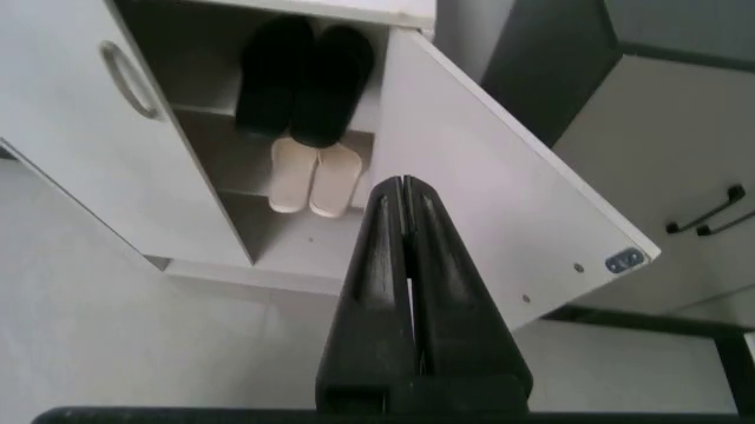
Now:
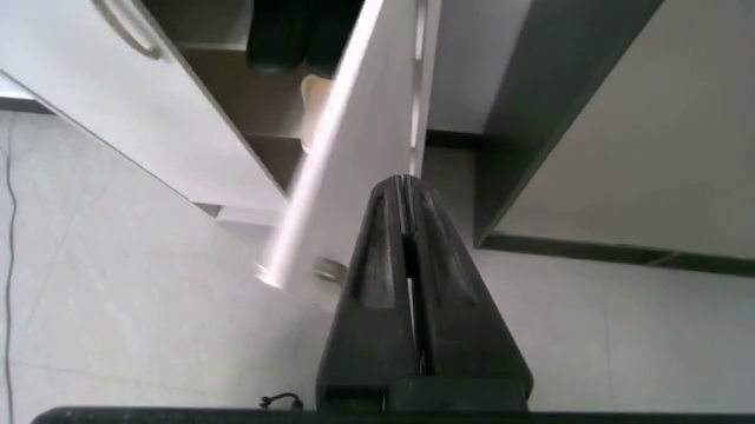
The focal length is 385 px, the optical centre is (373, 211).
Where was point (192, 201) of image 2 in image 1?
[142, 254]
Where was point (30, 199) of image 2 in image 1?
out of view
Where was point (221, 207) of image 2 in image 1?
[171, 260]
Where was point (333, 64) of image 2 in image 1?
[314, 133]
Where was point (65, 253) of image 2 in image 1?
out of view
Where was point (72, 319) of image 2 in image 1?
out of view
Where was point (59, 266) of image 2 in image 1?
out of view
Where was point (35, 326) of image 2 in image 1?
out of view
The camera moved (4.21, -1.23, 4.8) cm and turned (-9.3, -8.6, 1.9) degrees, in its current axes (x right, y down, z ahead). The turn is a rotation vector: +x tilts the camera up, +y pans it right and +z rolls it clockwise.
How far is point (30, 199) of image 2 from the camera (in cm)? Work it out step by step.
Match in image 1: out of view, so can't triangulate
Estimated depth ~ 109.8 cm
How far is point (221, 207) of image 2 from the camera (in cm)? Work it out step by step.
Match in image 1: (171, 260)
Lens distortion: small
Without the rotation = (171, 260) rotated by (9.3, 8.6, -1.9) degrees = (242, 201)
Disparity in x = 242 - 221 = 21 px
Pixels from centre = 242 - 373 = -131 px
Depth = (focal length * move right - pixels from centre * move ahead) / disparity = (385 * 4.21 - (-131) * 4.8) / 21 = (1620.85 - (-628.8)) / 21 = 2249.65 / 21 = 107.1 cm
